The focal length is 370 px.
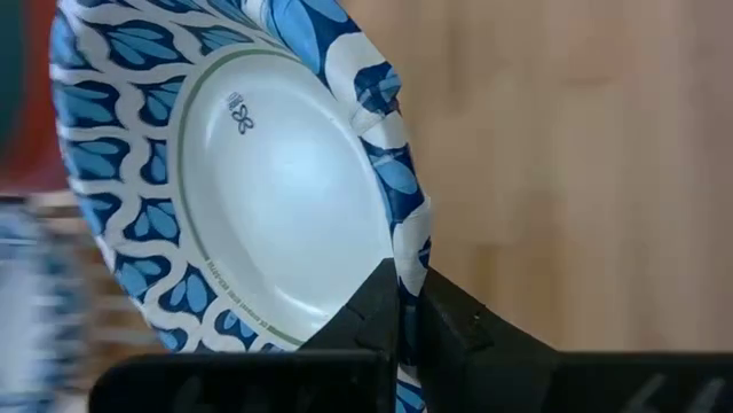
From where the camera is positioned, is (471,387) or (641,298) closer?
(471,387)

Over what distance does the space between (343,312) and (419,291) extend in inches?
0.82

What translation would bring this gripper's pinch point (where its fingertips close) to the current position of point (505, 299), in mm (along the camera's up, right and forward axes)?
(-65, 118, 238)

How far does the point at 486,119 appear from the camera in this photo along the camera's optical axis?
368mm

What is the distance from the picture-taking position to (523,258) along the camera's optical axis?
13.55 inches

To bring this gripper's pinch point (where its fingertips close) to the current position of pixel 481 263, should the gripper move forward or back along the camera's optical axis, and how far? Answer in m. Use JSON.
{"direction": "forward", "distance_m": 0.249}

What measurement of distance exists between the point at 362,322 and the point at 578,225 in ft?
1.06

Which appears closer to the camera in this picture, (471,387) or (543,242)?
(471,387)

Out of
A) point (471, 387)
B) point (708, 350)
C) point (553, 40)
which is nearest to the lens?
point (471, 387)

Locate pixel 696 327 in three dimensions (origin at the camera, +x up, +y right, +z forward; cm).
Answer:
(-9.3, 26.0, 29.2)

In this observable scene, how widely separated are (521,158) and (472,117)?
6.4 cm

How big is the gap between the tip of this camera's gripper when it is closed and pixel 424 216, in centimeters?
3.2

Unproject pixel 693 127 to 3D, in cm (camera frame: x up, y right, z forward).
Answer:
(6.8, 26.8, 30.3)

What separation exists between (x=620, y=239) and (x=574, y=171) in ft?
0.23

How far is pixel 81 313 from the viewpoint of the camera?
0.996 feet

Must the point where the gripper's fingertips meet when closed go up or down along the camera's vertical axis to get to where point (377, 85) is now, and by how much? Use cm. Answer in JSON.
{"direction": "up", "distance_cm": 4.5}

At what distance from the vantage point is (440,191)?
1.244 ft

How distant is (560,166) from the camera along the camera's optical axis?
0.34 metres

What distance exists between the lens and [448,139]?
0.38 metres

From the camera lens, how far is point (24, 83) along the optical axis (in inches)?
8.82

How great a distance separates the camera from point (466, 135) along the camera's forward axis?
37.4 cm

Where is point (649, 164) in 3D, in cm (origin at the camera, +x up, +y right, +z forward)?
(3.9, 23.8, 31.2)

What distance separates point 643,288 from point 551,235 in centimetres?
8.1

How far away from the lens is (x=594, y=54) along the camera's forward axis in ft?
1.10

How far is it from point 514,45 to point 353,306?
37.2 centimetres

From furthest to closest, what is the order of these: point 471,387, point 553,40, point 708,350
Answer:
point 553,40, point 708,350, point 471,387

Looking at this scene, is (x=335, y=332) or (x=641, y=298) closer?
(x=335, y=332)
